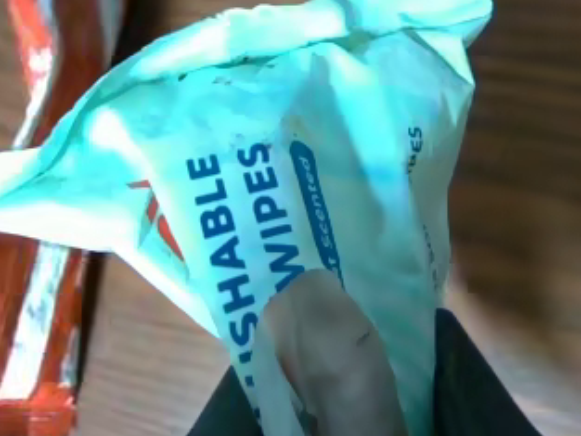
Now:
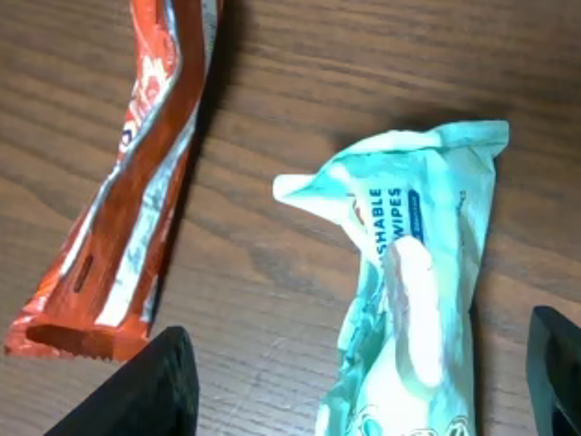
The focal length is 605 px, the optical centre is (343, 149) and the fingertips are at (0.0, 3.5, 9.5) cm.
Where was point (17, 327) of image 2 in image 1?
out of view
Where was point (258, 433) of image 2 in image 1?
out of view
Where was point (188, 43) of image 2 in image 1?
[75, 24]
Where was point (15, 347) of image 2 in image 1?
out of view
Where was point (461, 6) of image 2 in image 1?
out of view
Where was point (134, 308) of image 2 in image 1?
[48, 374]
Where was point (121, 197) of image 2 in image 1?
[3, 241]
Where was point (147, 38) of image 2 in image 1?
[27, 21]
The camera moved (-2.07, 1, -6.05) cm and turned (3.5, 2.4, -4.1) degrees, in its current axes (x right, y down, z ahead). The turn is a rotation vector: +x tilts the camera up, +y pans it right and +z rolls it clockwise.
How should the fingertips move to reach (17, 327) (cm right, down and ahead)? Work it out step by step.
Match in image 1: out of view, so can't triangulate
Depth: about 21.3 cm
Right of the camera = (x - centre x) * depth / focal length = (17 - 343) * 21.3 / 605 = -11.5 cm
Down from the camera = (y - centre y) * depth / focal length = (327 - 149) * 21.3 / 605 = 6.3 cm
From the fingertips = (right, down, depth) - fingertips = (-11.5, 6.3, 21.3) - (0.0, 3.5, 9.5) = (-11.5, 2.8, 11.8) cm
Between the fingers? no
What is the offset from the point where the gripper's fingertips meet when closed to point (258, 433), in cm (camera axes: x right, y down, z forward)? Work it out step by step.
Match in image 1: out of view, so can't triangulate
Depth: about 22.6 cm
Right of the camera = (x - centre x) * depth / focal length = (258 - 343) * 22.6 / 605 = -3.2 cm
Down from the camera = (y - centre y) * depth / focal length = (433 - 149) * 22.6 / 605 = 10.6 cm
From the fingertips = (right, down, depth) - fingertips = (-3.2, 10.6, 22.6) - (0.0, 3.5, 9.5) = (-3.2, 7.1, 13.1) cm
Between the fingers? no
